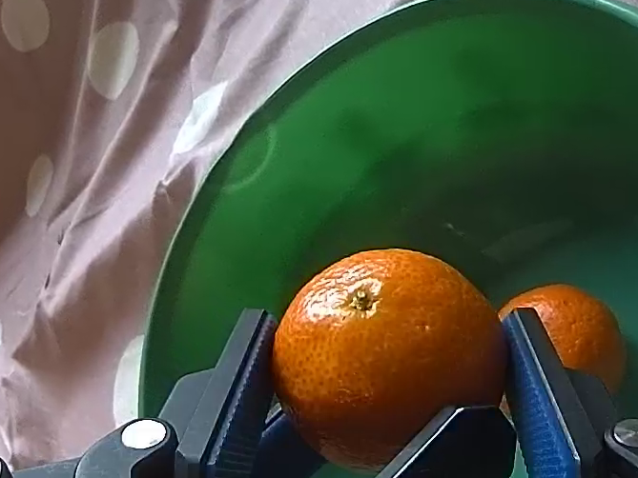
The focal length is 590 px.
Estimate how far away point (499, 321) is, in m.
0.110
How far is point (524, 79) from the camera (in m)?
0.193
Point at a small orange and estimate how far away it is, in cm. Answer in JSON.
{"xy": [387, 337], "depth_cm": 9.8}
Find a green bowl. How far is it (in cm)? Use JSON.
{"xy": [530, 135], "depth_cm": 21.2}
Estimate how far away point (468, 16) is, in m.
0.178
